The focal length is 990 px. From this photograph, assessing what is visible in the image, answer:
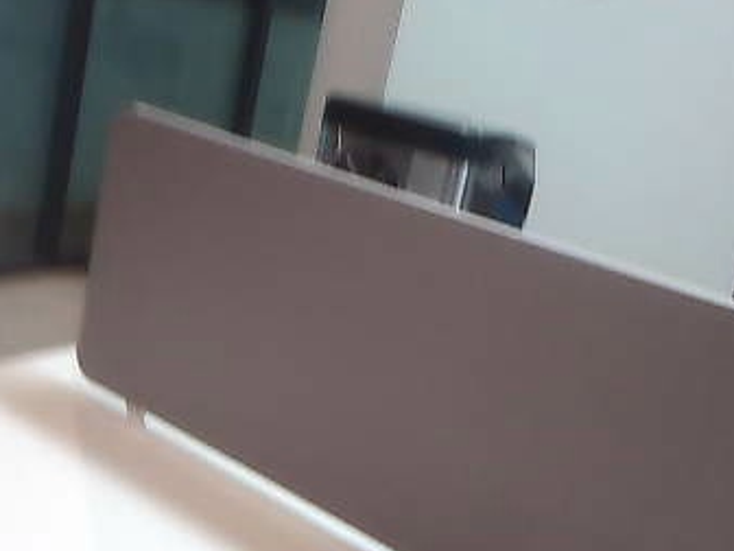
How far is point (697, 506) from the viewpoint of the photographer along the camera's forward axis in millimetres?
781

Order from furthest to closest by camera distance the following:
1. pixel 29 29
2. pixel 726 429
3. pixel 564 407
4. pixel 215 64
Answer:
pixel 215 64
pixel 29 29
pixel 564 407
pixel 726 429

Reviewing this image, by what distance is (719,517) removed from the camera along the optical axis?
773mm

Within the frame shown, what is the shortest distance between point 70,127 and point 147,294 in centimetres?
277.6

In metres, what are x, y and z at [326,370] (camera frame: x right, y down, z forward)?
(-0.039, 0.092, 0.966)

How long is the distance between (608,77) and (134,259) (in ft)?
5.105

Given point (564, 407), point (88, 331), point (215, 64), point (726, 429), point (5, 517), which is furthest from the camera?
point (215, 64)

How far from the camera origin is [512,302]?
2.743ft

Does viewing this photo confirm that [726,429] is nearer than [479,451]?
Yes

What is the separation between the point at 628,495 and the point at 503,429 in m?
0.114

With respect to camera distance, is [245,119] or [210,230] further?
[245,119]

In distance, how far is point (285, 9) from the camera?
420.4cm

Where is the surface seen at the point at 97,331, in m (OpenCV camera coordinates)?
(-0.313, 0.064, 1.148)

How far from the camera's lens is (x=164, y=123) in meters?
1.033

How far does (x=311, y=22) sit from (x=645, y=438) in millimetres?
3775

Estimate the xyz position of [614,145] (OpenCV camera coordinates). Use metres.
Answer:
(0.593, -0.312, 2.381)

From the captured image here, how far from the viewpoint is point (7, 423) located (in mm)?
1084

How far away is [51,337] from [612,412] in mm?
2658

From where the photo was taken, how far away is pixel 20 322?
3.237 m

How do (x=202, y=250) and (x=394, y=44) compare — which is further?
(x=394, y=44)

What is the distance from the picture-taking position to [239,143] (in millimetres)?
1000

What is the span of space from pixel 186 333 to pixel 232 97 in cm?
329.9

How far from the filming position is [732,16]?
2.313 metres
